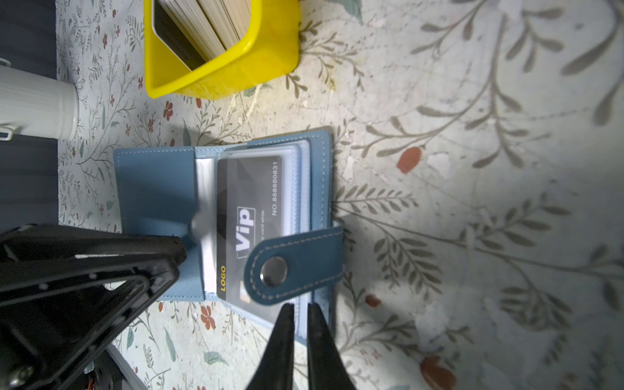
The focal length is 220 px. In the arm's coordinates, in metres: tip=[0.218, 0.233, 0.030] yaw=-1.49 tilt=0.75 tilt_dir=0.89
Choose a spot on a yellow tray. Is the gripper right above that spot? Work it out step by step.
Yellow tray: pixel (263, 57)
Where the gripper would land: (326, 298)
Gap right in the image ≈ -0.017 m
Gap up in the image ≈ 0.108 m
Image right, in the arm's axes = (cos(yaw), sin(yaw)) = (cos(-1.49), sin(-1.49)) = (0.081, -0.997)
Image up, in the arm's axes = (-sin(yaw), cos(yaw)) = (0.997, 0.081)
Move = gap right × image right + gap up × image up = -0.017 × (0.081, -0.997) + 0.108 × (0.997, 0.081) = (0.106, 0.026) m
Target = tip + move = (0.218, 0.233) + (0.106, 0.026) = (0.324, 0.259) m
Distance to move = √(0.106² + 0.026²) = 0.109 m
Lined up (within 0.02 m)? 0.109 ≥ 0.02, so no
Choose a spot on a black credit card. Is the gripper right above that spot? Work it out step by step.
Black credit card: pixel (250, 177)
Where the gripper would land: (326, 298)
Gap right in the image ≈ -0.036 m
Gap up in the image ≈ 0.058 m
Image right, in the arm's axes = (cos(yaw), sin(yaw)) = (cos(-1.49), sin(-1.49)) = (0.081, -0.997)
Image up, in the arm's axes = (-sin(yaw), cos(yaw)) = (0.997, 0.081)
Move = gap right × image right + gap up × image up = -0.036 × (0.081, -0.997) + 0.058 × (0.997, 0.081) = (0.055, 0.041) m
Target = tip + move = (0.218, 0.233) + (0.055, 0.041) = (0.273, 0.274) m
Distance to move = √(0.055² + 0.041²) = 0.069 m
Lined up (within 0.02 m)? 0.069 ≥ 0.02, so no
